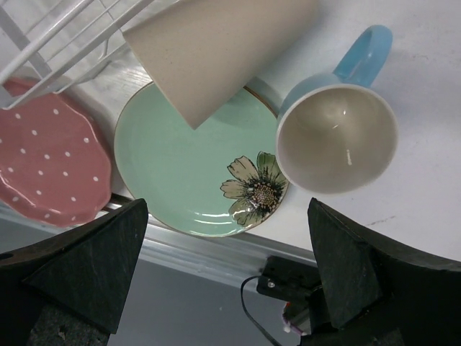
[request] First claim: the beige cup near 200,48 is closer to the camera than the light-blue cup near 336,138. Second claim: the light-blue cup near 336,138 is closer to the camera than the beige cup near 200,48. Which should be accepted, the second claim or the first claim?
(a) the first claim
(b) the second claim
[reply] a
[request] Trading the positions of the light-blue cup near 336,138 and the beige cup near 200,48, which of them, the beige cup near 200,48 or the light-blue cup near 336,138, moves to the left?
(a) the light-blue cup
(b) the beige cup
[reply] a
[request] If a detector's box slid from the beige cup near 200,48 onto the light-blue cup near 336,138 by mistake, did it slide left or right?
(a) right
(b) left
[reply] a
